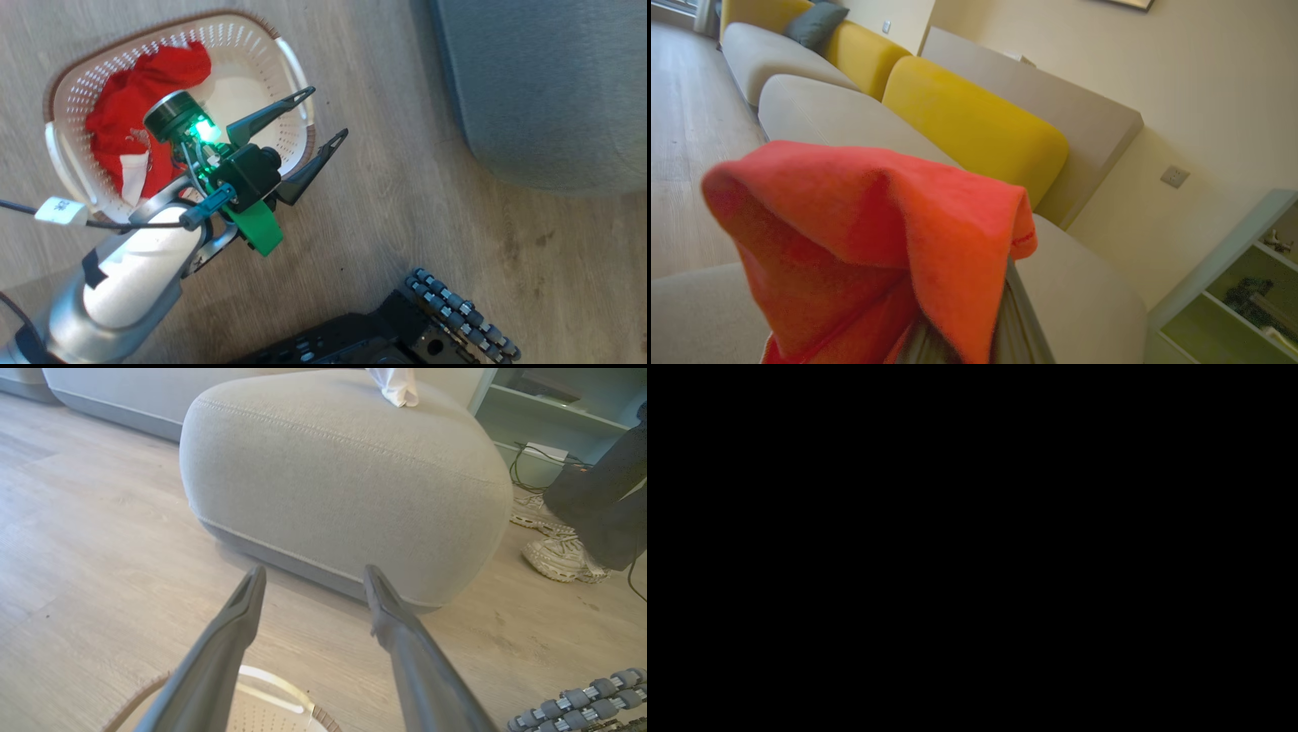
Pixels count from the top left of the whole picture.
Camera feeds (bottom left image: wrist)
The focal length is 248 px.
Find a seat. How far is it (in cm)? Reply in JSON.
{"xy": [343, 484], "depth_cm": 37.4}
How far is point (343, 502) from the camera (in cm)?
38.5
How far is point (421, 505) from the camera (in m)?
0.348
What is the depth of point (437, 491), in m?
0.337
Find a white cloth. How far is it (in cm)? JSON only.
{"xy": [397, 389], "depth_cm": 40.7}
